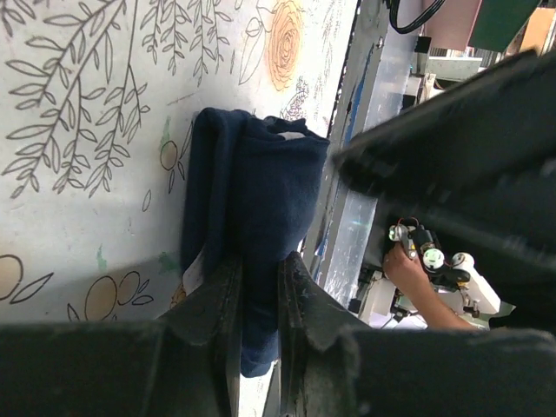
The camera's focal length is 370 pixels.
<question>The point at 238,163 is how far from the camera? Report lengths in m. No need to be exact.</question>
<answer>0.12 meters from the camera.</answer>
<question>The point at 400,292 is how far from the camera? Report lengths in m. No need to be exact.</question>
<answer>1.02 meters from the camera.</answer>
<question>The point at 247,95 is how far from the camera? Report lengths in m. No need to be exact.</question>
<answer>0.14 meters from the camera.</answer>
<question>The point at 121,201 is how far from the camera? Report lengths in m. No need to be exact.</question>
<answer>0.09 meters from the camera.</answer>
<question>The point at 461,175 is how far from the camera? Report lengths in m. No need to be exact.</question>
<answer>0.10 meters from the camera.</answer>
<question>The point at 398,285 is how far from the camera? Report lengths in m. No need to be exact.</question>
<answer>0.97 meters from the camera.</answer>
